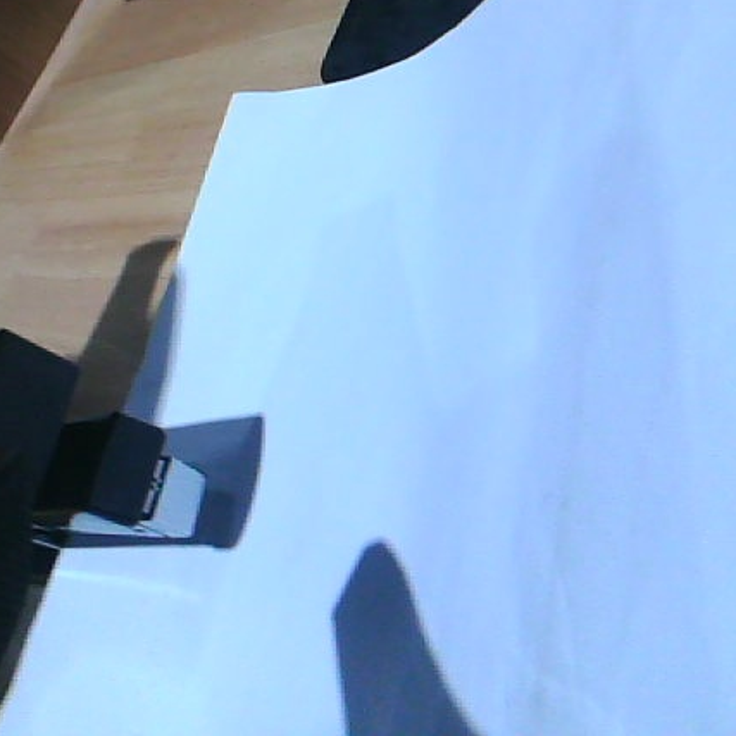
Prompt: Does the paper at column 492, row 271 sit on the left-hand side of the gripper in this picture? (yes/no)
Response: No

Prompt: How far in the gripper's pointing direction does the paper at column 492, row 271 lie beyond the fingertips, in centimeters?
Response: 10.2 cm

